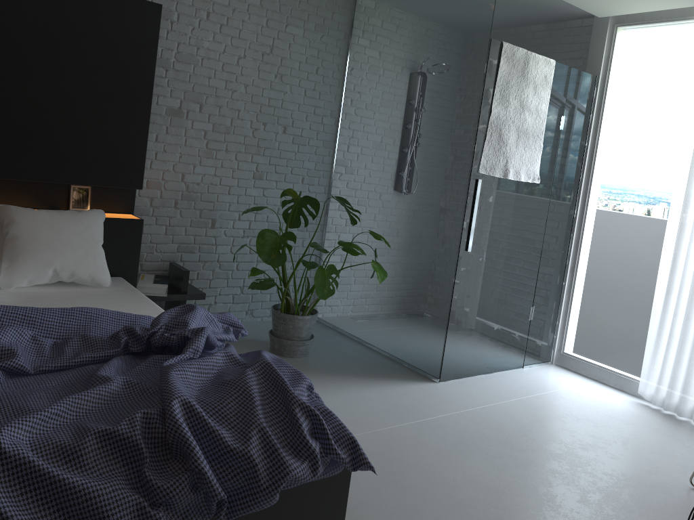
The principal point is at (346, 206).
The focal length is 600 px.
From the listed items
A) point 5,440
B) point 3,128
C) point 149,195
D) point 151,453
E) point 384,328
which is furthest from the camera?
point 384,328

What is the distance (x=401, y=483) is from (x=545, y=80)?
2634 mm

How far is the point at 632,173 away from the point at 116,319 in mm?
3422

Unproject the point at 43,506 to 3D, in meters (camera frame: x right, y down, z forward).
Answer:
(-0.64, 0.63, 1.26)

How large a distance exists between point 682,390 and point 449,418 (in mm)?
1556

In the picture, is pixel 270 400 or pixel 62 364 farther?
pixel 62 364

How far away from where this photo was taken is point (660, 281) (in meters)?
3.77

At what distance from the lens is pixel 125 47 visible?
3458 millimetres

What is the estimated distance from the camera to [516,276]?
157 inches

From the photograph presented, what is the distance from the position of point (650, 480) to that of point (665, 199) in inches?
73.1

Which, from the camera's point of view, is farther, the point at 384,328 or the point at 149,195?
the point at 384,328

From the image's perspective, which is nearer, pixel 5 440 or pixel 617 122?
pixel 5 440

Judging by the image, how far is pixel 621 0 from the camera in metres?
3.69

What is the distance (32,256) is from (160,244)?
105cm

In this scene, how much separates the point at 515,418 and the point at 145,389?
7.52ft

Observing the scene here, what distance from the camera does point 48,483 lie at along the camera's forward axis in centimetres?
127

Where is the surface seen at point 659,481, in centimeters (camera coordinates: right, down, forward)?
(144, 127, 276)

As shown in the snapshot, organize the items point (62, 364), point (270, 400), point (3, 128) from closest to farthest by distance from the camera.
point (270, 400)
point (62, 364)
point (3, 128)

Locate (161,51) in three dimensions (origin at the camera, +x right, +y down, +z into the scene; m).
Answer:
(-1.17, -0.98, 3.77)

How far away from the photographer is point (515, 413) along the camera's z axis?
3.35m

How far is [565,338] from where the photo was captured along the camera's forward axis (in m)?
4.35

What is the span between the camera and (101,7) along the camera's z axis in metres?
3.35

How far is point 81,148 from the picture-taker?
3.39 metres
